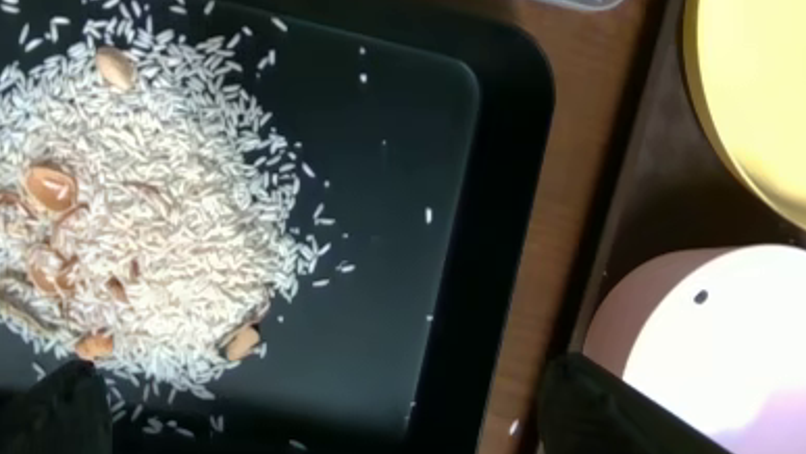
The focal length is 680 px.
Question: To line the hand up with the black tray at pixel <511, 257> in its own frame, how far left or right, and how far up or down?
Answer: 71mm to the right, then 70mm down

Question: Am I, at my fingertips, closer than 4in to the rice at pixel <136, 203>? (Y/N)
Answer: N

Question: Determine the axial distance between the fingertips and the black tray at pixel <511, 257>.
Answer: 133mm

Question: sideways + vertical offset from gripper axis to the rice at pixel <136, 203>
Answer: 66mm to the left, then 53mm down

